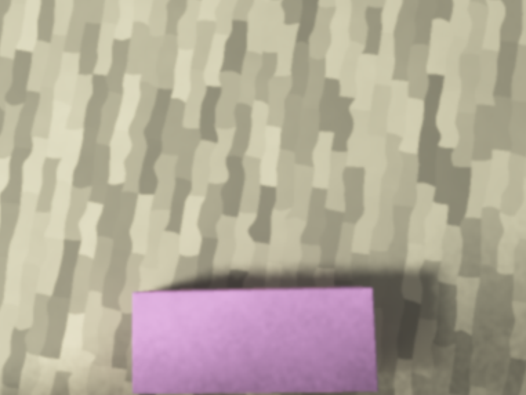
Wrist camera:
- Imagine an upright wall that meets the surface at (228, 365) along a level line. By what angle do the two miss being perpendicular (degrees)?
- About 0°
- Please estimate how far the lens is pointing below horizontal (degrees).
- About 83°
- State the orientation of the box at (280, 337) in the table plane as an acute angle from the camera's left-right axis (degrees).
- About 2°
